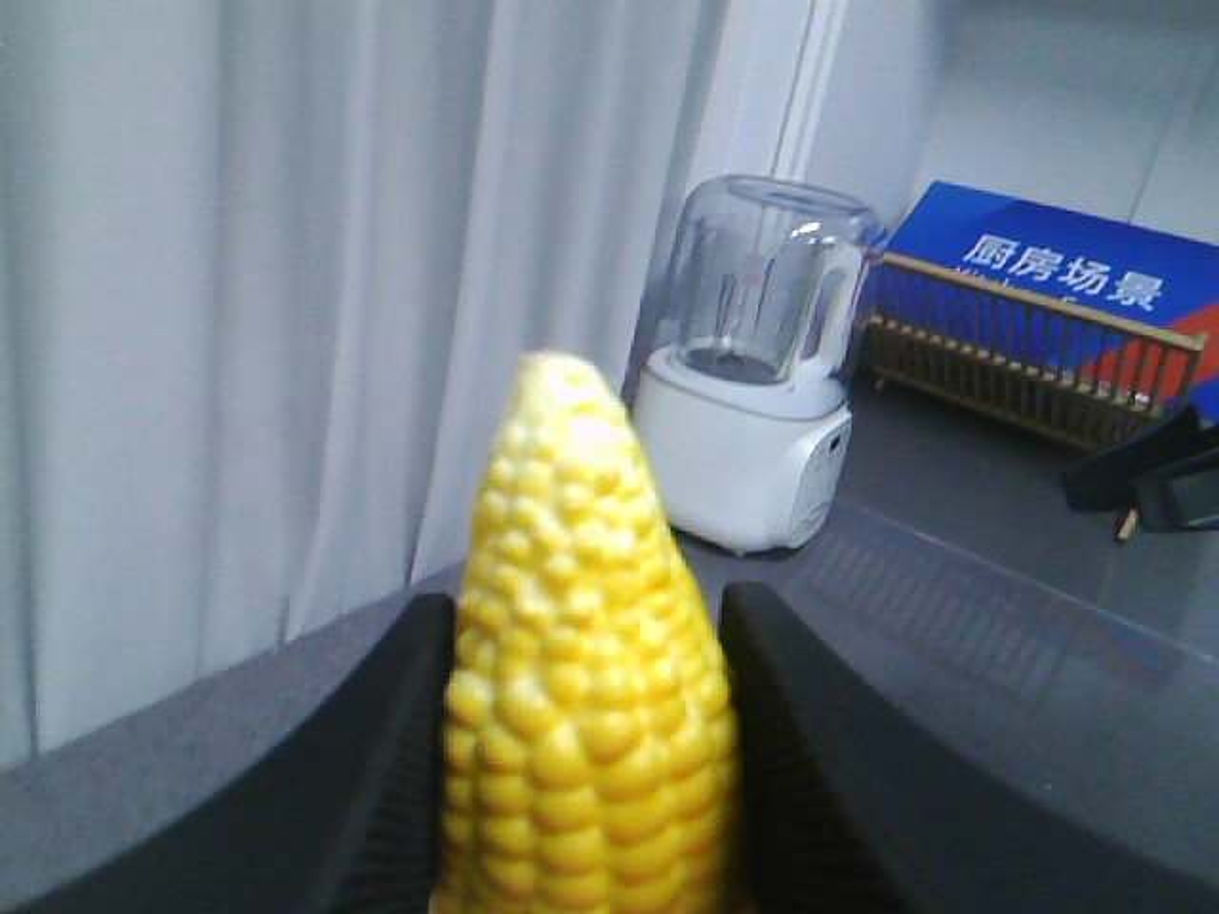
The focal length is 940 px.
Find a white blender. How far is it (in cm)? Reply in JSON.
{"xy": [743, 417], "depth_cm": 90.2}
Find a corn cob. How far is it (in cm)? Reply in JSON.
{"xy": [591, 724], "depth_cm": 9.0}
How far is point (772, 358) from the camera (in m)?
0.974
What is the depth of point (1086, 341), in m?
1.195
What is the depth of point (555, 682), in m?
0.092
